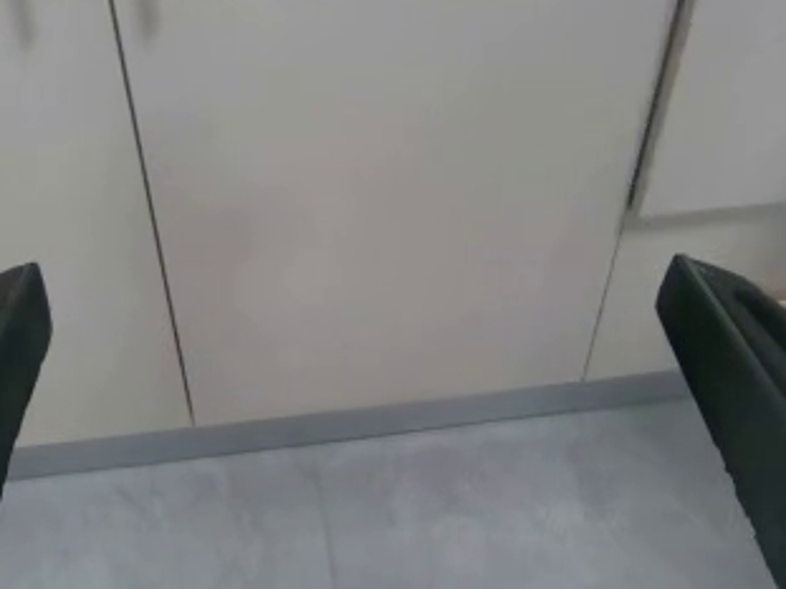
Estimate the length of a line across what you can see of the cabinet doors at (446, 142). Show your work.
True size ≈ 40.4 cm
Edge pixels: (142, 142), (638, 142)
Apparent size = 638 - 142 = 496 px
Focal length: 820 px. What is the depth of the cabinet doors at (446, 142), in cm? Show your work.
Depth = focal length · true size / apparent size = 820 · 40.4 / 496 = 66.8 cm
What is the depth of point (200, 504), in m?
0.946
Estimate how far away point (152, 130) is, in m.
0.610
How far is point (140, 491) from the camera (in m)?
0.960
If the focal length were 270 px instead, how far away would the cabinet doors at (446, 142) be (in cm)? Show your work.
Depth = focal length · true size / apparent size = 270 · 40.4 / 496 = 22.0 cm
